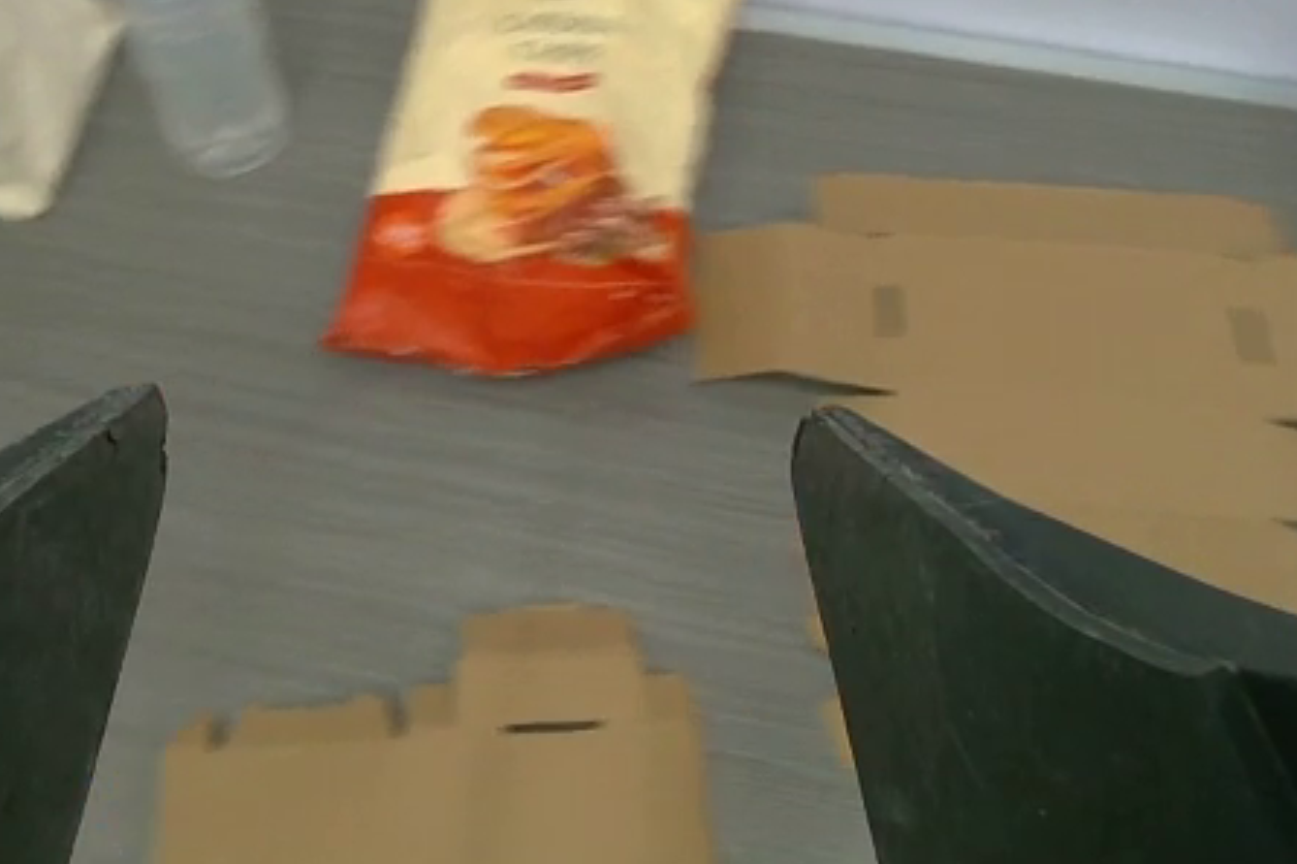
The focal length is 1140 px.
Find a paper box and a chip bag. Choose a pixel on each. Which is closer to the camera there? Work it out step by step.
Paper box: pixel (507, 827), depth ≈ 47.1 cm
Chip bag: pixel (527, 228), depth ≈ 59.6 cm
Compare the depths: 47.1 < 59.6
Closer: paper box
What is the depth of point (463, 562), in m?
0.528
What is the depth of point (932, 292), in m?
0.579
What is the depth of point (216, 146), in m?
0.628
